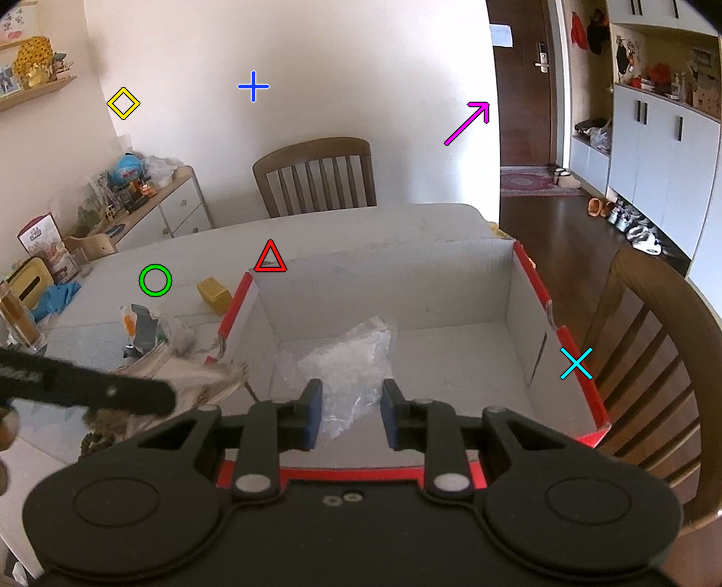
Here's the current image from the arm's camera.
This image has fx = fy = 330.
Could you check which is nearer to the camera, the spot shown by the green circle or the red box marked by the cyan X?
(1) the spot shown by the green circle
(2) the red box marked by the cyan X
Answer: (2) the red box marked by the cyan X
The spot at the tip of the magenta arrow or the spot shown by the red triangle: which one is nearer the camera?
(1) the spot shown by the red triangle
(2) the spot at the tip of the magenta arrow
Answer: (1) the spot shown by the red triangle
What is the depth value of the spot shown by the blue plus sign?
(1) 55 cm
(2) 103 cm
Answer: (2) 103 cm
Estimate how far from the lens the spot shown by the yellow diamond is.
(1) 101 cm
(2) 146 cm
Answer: (1) 101 cm
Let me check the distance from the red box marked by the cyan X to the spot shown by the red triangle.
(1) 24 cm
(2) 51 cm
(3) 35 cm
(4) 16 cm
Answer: (2) 51 cm
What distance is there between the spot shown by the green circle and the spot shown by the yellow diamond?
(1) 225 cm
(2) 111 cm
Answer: (2) 111 cm
